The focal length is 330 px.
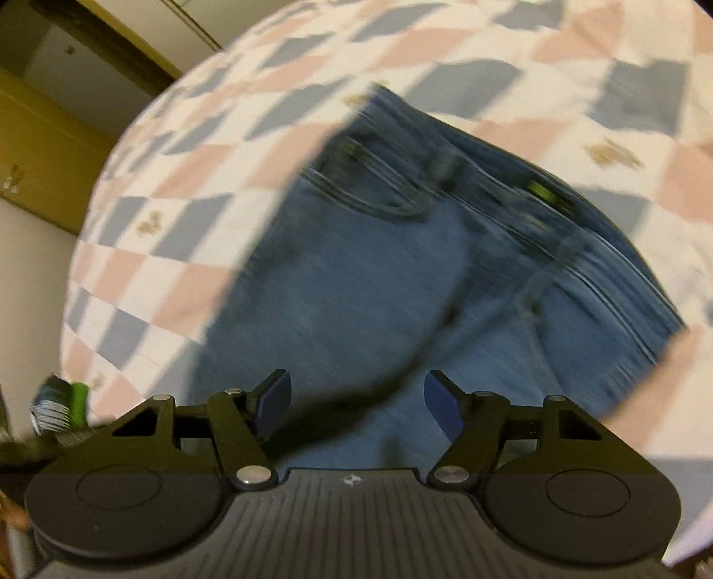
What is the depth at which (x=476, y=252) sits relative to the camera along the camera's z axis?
27.9cm

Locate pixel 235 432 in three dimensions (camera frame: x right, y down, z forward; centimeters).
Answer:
(-2.9, 3.2, 7.5)

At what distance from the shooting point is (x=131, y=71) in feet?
6.27

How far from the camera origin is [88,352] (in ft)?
1.94

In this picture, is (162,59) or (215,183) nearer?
(215,183)

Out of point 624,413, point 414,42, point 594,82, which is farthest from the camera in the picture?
point 414,42

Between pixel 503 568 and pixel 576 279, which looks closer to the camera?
pixel 503 568

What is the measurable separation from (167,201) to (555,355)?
667 mm

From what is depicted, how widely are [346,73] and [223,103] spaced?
330mm

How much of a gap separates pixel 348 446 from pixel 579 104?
1.496 ft

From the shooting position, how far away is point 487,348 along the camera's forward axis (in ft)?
0.73

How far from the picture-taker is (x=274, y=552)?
3.9cm

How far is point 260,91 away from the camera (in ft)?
1.85

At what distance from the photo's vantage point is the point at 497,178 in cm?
26.0

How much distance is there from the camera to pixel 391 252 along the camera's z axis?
0.27 m

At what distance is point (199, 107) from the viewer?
2.236ft

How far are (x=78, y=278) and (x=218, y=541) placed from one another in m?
1.00

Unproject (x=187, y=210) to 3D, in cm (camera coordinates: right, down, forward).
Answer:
(-29.7, -16.9, 53.6)

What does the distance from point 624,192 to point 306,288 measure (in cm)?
30.8

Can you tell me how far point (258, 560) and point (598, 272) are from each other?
0.25 metres

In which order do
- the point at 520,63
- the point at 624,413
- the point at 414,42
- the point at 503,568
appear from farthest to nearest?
the point at 414,42 → the point at 520,63 → the point at 624,413 → the point at 503,568

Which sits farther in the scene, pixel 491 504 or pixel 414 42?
pixel 414 42

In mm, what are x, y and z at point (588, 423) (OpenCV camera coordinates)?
(63, 32, 69)
